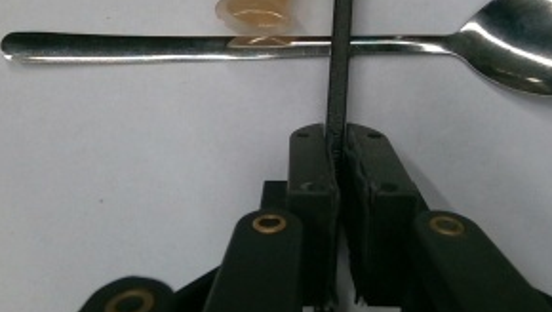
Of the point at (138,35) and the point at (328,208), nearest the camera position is the point at (328,208).
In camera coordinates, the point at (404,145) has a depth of eleven centimetres.
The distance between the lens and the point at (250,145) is eleven centimetres.
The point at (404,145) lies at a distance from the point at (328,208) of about five centimetres.
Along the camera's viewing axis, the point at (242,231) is seven centimetres out.
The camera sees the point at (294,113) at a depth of eleven centimetres.
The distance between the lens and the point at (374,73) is twelve centimetres.
